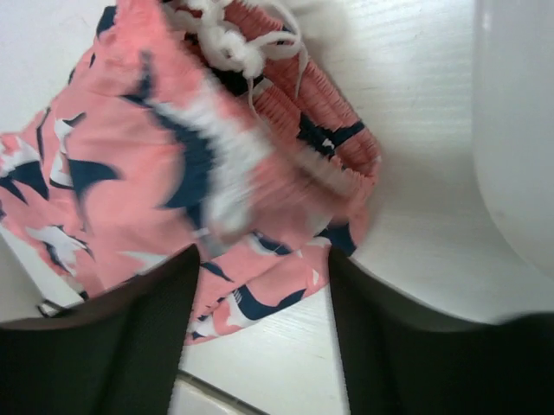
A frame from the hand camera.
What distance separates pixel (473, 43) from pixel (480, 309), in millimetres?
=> 143 millimeters
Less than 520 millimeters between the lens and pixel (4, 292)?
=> no
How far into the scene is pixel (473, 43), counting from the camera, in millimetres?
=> 134 millimeters
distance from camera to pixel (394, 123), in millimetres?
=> 167 millimeters
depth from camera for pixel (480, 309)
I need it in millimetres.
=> 194 millimeters
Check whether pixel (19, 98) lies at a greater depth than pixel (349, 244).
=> yes
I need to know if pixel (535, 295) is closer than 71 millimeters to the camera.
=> no
